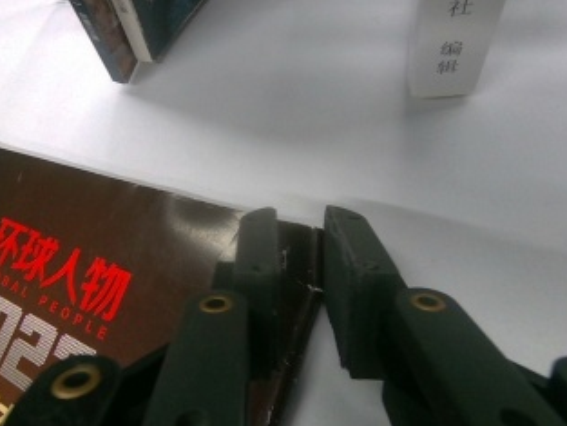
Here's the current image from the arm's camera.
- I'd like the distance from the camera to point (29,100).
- 18.9 cm
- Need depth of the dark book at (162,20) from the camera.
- 15.3 cm
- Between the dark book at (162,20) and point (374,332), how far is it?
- 14.1 cm
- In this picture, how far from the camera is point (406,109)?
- 12.0 cm
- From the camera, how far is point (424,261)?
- 10.3 cm
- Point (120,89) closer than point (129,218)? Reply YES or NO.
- NO
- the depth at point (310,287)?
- 9.1 cm
